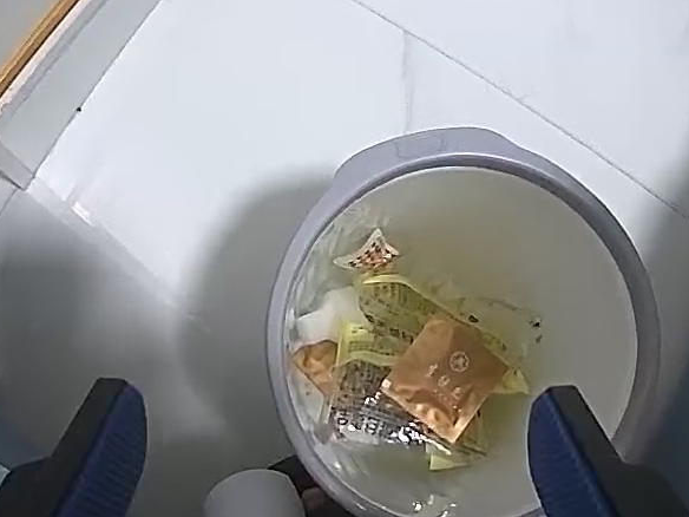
1. Find the round grey waste bin. Give the pixel, then the depth in centimetres. If it isn't there, say None.
(643, 324), 35.7 cm
2. Give a pixel on an orange packet, and its distance along the optical axis in centimetres. If it isn't there, say None.
(443, 371), 47.3 cm
